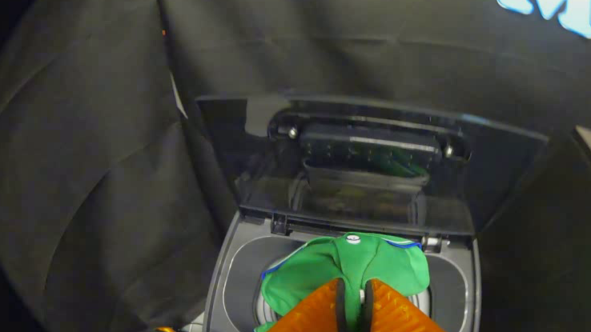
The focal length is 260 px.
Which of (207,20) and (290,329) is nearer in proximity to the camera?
(290,329)

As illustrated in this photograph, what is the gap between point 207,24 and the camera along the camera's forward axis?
0.54 metres

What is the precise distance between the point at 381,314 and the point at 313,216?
0.952ft

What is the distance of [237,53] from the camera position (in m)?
0.61

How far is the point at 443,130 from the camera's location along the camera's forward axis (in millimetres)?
223

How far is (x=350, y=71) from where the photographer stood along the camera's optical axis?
0.65m

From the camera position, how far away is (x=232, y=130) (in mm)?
302

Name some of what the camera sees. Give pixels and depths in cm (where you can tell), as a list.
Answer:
- open washing machine [227,274]: 35.9 cm
- green garment [355,266]

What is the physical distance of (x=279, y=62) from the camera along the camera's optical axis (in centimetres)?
64.0

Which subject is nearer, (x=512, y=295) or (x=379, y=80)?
(x=512, y=295)

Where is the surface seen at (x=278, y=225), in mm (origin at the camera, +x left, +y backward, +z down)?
(30, -403, 105)

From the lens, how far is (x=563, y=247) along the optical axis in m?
0.17

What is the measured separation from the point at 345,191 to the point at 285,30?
50.3 cm

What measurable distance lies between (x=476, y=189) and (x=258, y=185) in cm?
28.9

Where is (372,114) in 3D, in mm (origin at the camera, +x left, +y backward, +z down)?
(-72, -238, -58)

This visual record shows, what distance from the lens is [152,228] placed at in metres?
0.70

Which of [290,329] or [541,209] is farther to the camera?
[541,209]

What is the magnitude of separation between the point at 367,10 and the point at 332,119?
19.05 inches
